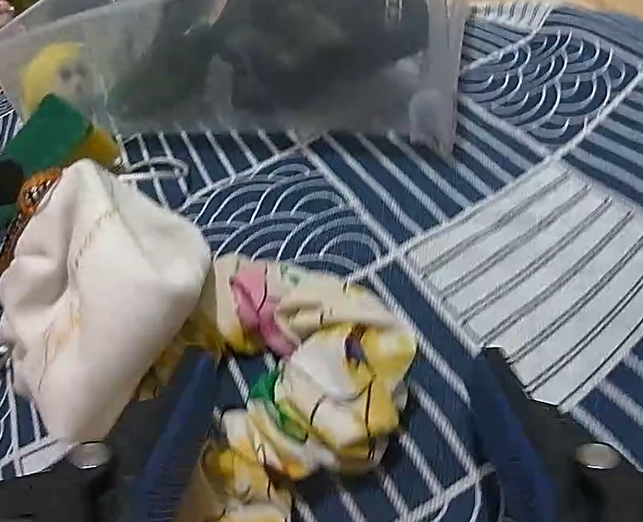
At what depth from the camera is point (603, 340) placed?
0.123 metres

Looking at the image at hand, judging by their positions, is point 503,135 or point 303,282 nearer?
point 303,282

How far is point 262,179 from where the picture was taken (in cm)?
19.8

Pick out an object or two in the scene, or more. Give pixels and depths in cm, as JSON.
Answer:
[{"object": "bin", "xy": [233, 57], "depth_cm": 18.4}, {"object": "white pouch", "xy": [96, 291], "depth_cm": 11.9}, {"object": "yellow floral cloth", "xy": [322, 372], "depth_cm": 11.0}]

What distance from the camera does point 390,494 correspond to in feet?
0.370

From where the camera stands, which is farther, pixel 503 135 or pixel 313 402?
pixel 503 135

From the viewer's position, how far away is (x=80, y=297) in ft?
0.392

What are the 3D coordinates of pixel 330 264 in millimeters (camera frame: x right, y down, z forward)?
(3, 1, 165)

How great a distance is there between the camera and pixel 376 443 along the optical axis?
10.7 cm

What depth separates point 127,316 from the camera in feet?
0.383

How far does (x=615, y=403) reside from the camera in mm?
110

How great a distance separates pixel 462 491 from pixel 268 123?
16.3 cm

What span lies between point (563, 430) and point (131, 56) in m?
0.210

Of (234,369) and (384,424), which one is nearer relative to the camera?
(384,424)

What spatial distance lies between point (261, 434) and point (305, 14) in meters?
0.135

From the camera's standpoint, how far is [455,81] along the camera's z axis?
17.6 centimetres

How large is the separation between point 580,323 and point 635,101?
11.1cm

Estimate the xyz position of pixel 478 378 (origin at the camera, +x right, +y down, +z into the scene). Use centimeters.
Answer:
(3.5, 2.7, 10.8)
